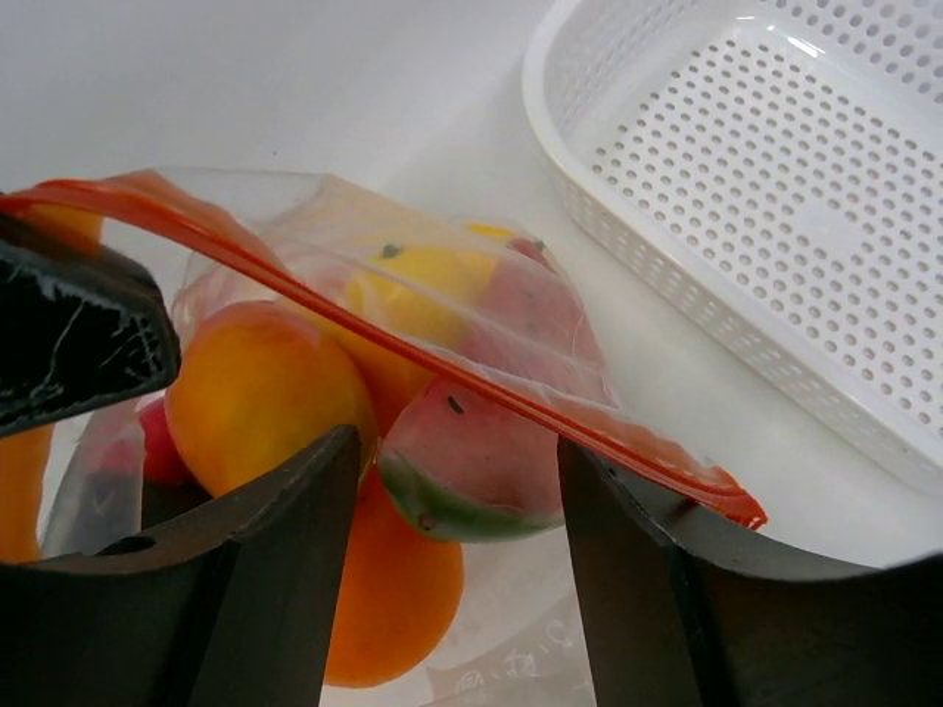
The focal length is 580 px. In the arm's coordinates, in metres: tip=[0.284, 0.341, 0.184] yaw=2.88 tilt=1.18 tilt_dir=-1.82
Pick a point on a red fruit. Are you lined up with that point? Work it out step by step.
Red fruit: pixel (165, 467)
Where the gripper would land if it went straight down: (456, 436)
Offset right in the image ≈ -0.088 m
Offset up in the image ≈ -0.006 m
Image right, in the arm's axes = (cos(yaw), sin(yaw)) = (cos(2.88), sin(2.88)) = (-0.966, 0.259)
Image up, in the arm's axes = (-sin(yaw), cos(yaw)) = (-0.259, -0.966)
Move = offset right × image right + offset up × image up = -0.088 × (-0.966, 0.259) + (-0.006) × (-0.259, -0.966) = (0.087, -0.017) m
Goal = tip + move = (0.284, 0.341) + (0.087, -0.017) = (0.371, 0.324) m
Length of the move = √(0.087² + (-0.017)²) = 0.089 m
Lined up (within 0.02 m)? 0.089 ≥ 0.02, so no
